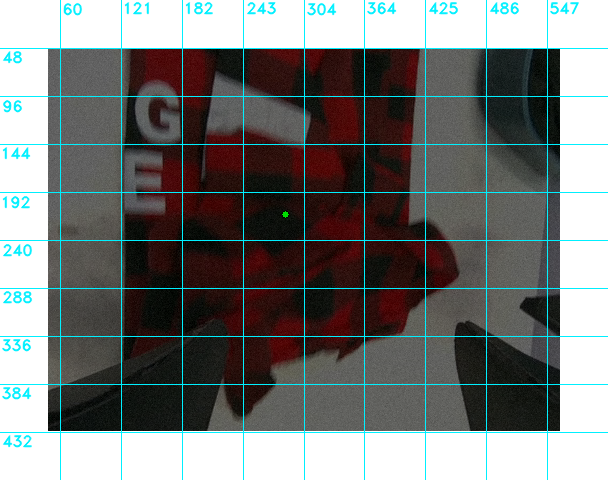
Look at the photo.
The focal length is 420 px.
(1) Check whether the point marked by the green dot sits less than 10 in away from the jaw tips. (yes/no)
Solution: yes
